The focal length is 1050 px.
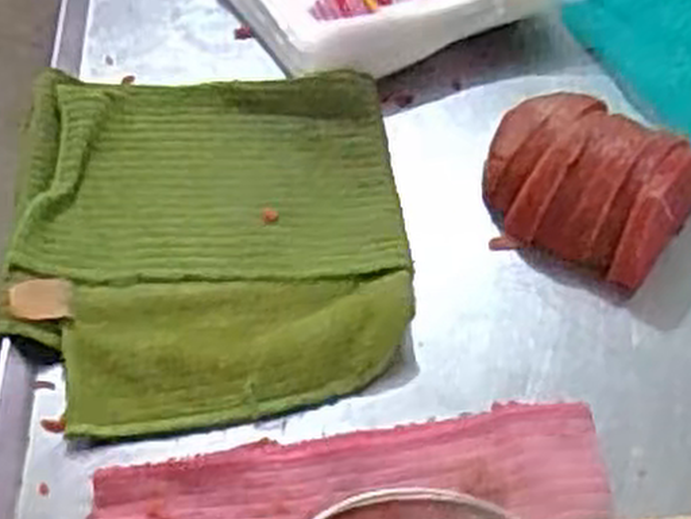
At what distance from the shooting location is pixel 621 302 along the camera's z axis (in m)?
0.541

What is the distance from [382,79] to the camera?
2.103 feet

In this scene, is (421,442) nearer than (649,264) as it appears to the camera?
Yes

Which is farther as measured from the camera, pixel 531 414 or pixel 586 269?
pixel 586 269

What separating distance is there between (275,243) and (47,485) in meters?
0.169

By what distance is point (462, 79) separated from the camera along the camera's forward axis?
2.148ft

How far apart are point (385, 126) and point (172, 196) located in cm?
13.6

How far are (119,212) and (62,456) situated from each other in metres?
0.145

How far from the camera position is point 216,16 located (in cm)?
68.7

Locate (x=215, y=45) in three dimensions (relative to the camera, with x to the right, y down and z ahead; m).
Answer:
(-0.085, -0.139, 0.670)

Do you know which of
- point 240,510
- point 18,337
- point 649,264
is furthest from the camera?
point 649,264

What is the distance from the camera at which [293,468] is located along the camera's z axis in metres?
0.454

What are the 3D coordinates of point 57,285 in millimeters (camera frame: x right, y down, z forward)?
(-142, 13, 507)

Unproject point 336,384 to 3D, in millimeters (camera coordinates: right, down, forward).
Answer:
(-5, 57, 485)

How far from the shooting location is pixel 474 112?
641mm

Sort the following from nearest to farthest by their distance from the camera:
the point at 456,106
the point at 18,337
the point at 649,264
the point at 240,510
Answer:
the point at 240,510
the point at 18,337
the point at 649,264
the point at 456,106

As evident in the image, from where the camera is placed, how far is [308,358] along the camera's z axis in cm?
49.1

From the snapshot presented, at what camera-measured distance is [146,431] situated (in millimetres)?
466

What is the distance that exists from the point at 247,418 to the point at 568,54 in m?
0.340

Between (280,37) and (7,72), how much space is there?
1.427 m

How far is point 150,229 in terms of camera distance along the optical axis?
21.32 inches

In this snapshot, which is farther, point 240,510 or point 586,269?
point 586,269

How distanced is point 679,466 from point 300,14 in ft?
1.118
